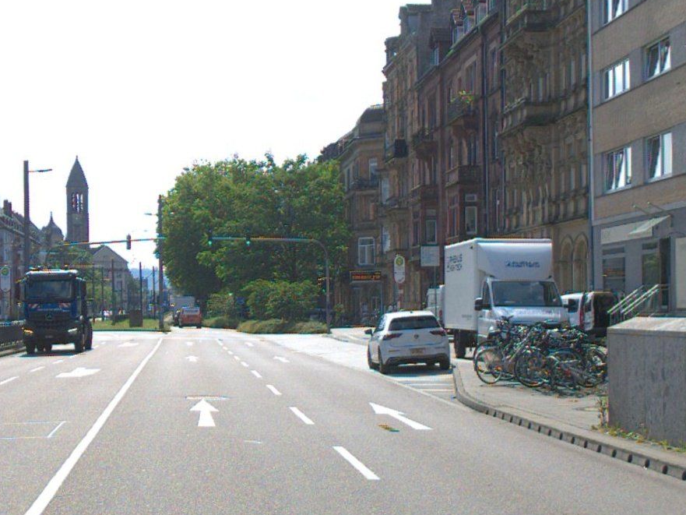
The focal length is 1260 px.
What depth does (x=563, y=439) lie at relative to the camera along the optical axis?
1653 centimetres

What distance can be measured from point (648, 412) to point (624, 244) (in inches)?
1336

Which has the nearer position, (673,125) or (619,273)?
(673,125)

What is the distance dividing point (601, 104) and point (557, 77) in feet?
19.0

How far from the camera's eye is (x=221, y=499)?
35.4 feet

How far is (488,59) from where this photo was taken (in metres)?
69.1

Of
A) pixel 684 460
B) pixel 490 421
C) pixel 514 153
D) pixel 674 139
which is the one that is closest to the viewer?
pixel 684 460

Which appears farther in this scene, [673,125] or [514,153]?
[514,153]

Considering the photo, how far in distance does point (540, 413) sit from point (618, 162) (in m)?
32.0

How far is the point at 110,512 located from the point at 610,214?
4217 cm

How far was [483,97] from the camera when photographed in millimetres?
69153

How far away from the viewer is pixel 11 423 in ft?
60.3

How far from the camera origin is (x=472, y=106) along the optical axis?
70876mm

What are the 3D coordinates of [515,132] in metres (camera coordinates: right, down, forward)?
(7.76, -5.38, 58.74)

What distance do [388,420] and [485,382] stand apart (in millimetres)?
7280

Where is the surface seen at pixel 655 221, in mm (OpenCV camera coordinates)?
(10874, -1180, 45524)

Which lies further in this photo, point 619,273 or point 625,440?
point 619,273

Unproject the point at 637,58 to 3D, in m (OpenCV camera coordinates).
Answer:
(10.66, -6.90, 47.66)

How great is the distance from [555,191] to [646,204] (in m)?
10.7

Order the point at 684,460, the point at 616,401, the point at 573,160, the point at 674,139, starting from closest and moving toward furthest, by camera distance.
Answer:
1. the point at 684,460
2. the point at 616,401
3. the point at 674,139
4. the point at 573,160

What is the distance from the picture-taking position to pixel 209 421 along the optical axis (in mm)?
18303

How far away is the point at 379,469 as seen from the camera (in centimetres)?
1316

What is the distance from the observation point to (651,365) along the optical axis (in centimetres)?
1510
